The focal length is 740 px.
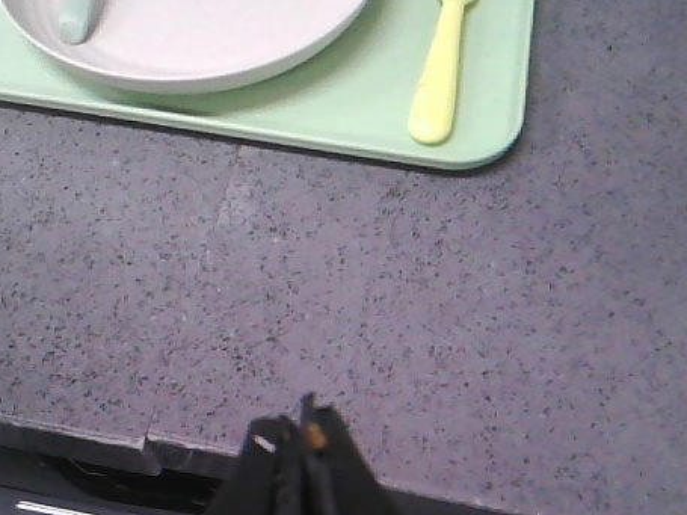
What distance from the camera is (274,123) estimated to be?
1.295ft

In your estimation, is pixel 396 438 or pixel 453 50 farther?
pixel 453 50

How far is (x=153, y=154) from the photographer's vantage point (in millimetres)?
385

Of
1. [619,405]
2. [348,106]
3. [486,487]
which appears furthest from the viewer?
[348,106]

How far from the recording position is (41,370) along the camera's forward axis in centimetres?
31.5

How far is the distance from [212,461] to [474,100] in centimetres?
23.2

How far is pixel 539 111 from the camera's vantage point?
40.7 centimetres

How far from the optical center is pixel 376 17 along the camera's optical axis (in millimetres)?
442

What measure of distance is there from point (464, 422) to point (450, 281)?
6.7cm

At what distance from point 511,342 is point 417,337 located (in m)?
0.040

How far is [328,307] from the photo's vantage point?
0.337 meters

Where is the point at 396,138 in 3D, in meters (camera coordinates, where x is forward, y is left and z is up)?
(0.391, -0.027, 0.062)

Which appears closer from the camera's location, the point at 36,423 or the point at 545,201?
the point at 36,423

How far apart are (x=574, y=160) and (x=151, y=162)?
216 millimetres

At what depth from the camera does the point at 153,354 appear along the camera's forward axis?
1.055 feet

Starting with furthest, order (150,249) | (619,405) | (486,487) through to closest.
1. (150,249)
2. (619,405)
3. (486,487)

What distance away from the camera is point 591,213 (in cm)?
37.0

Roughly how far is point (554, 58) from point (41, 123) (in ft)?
0.936

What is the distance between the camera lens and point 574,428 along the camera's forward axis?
310 mm

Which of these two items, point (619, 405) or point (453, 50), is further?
point (453, 50)

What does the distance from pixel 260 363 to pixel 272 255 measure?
2.21 inches

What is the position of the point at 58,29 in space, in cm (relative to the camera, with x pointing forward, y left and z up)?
(42.4, 16.5, 13.2)

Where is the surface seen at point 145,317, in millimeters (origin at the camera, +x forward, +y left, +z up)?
(331, 90, -27)
